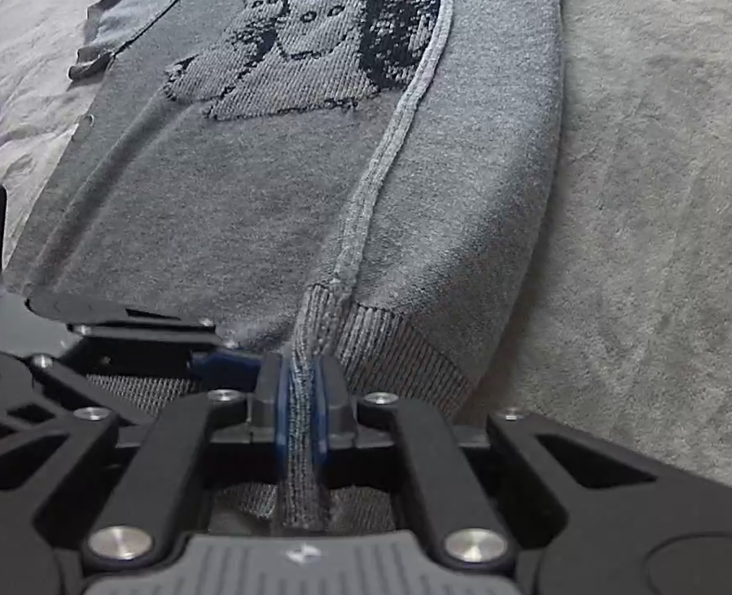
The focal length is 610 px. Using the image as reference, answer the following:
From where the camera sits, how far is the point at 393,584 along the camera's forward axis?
55 millimetres

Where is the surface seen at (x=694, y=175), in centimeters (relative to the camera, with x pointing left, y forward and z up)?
(-14.1, 22.6, 4.7)

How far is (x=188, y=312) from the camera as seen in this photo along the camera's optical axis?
0.976 feet

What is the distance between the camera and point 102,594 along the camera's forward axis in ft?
0.161

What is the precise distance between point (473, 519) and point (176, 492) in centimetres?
3.6

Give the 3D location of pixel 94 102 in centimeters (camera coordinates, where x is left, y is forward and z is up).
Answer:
(22.6, 45.1, 16.1)

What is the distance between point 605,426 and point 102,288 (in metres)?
0.281

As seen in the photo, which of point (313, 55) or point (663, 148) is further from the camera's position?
point (313, 55)

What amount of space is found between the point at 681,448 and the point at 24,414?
8.42 inches

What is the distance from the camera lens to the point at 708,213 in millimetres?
217

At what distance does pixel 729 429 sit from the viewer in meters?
0.183

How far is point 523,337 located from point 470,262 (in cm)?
4.1

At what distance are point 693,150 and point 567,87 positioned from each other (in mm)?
72

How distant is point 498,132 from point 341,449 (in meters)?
0.192

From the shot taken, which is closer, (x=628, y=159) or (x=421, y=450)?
(x=421, y=450)

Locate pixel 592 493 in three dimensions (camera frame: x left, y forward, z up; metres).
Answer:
(-0.028, 0.069, -0.025)

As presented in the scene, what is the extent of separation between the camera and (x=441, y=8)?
0.309 metres

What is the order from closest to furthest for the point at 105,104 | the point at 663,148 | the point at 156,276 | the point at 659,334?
the point at 659,334 → the point at 663,148 → the point at 156,276 → the point at 105,104

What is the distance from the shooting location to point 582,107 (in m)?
0.262

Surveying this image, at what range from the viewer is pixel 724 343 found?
0.641ft

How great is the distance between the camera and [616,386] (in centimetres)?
20.7

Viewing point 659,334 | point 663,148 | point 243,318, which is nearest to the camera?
point 659,334

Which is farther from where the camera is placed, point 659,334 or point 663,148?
point 663,148
